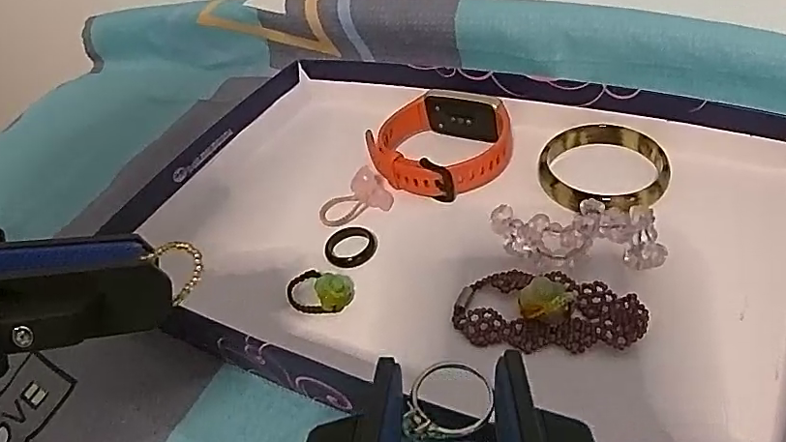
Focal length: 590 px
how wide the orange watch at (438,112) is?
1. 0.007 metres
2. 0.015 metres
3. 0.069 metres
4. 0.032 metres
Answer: 3
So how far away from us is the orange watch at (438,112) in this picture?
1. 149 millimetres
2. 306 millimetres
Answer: 2
